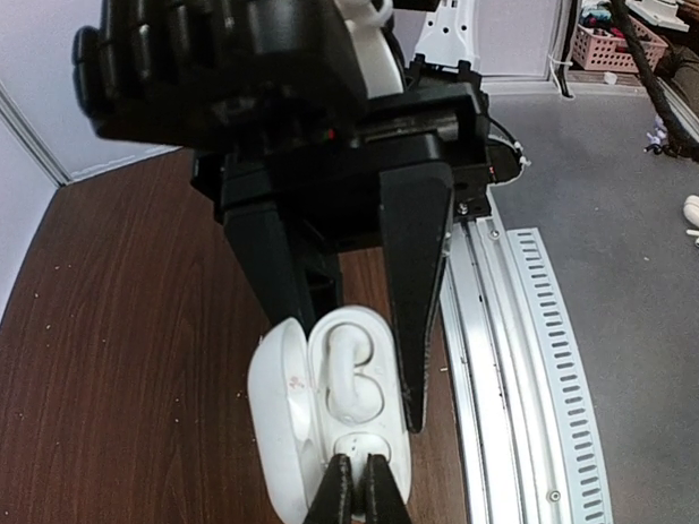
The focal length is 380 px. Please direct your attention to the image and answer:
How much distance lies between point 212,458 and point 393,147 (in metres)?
0.337

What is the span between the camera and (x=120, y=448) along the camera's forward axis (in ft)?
1.077

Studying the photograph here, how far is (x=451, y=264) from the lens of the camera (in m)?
0.393

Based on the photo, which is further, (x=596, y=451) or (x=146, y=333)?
(x=146, y=333)

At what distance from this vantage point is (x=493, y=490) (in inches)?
10.38

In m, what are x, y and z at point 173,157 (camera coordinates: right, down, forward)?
(-0.300, -0.180, 0.590)

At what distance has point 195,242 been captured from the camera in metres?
0.469

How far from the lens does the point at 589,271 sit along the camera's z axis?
0.358 m

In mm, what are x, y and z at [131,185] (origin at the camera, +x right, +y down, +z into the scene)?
(-373, -134, 574)

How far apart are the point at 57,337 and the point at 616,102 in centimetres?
96.1

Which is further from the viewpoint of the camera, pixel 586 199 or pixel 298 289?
pixel 586 199

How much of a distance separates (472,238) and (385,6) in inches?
14.11

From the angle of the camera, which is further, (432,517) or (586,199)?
(586,199)

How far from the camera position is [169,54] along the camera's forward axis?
3.3 centimetres

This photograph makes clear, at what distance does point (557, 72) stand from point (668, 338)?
470 mm

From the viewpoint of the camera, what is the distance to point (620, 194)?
40.6 centimetres

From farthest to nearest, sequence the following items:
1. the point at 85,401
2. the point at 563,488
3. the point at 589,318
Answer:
the point at 85,401 > the point at 589,318 > the point at 563,488

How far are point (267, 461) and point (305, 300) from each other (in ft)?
0.156

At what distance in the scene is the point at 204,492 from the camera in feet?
0.973

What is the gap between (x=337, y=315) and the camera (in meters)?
0.102

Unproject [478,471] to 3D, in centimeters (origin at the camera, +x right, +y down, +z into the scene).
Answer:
(10.9, 17.6, 27.5)

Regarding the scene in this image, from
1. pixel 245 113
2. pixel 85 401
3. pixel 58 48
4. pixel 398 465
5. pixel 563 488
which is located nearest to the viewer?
pixel 245 113

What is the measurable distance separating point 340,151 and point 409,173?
2.2 cm
